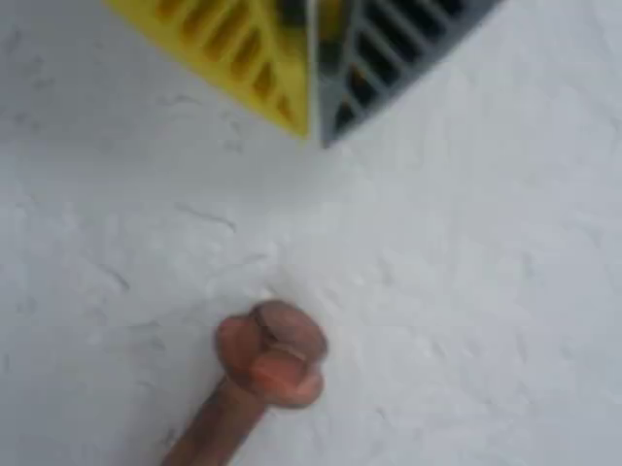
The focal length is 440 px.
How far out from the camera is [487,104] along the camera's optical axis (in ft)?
0.449

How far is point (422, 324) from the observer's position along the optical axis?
0.467ft

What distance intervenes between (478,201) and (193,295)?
95 millimetres

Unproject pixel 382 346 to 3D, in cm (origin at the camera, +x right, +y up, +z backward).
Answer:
(2.6, -3.8, -14.2)

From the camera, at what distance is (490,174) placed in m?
0.139

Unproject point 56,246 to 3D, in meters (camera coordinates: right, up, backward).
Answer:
(-0.076, -0.006, -0.139)

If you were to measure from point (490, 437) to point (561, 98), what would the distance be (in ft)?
0.356

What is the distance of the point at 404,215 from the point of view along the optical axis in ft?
0.458

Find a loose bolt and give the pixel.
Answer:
[272, 353]

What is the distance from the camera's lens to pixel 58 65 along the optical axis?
0.438 feet

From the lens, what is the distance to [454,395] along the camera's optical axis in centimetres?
14.2

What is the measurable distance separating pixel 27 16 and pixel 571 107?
16.8 cm

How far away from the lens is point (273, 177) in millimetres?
137

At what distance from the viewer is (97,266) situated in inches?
5.48

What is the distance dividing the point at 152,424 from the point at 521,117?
14.9cm
